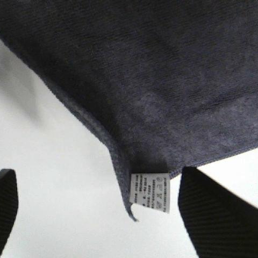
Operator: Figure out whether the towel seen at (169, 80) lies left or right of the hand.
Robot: Should be right.
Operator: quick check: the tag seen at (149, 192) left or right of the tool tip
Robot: Right!
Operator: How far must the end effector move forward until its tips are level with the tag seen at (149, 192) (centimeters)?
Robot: Something like 4.3 cm.
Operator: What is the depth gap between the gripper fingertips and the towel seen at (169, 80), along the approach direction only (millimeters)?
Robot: 48 mm from the fingertips.
